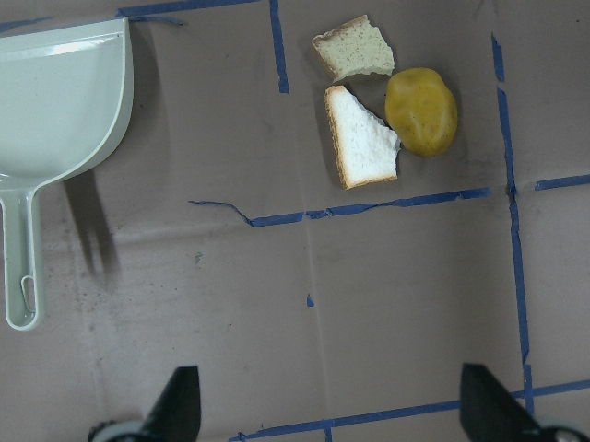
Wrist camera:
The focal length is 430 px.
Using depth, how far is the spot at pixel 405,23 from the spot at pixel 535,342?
Roughly 388 millimetres.

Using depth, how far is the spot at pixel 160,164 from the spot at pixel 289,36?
Roughly 194 millimetres.

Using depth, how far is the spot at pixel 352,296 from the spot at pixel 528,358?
Roughly 219 millimetres.

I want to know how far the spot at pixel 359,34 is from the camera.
Roughly 444 millimetres.

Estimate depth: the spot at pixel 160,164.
Roughly 462 millimetres.

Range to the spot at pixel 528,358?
Roughly 494 millimetres.

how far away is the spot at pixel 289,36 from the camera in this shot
Roughly 457 millimetres.

